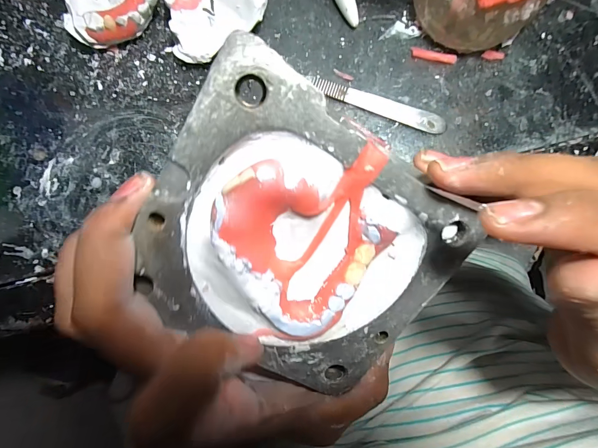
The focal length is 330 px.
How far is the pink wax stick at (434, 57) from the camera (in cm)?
21.9
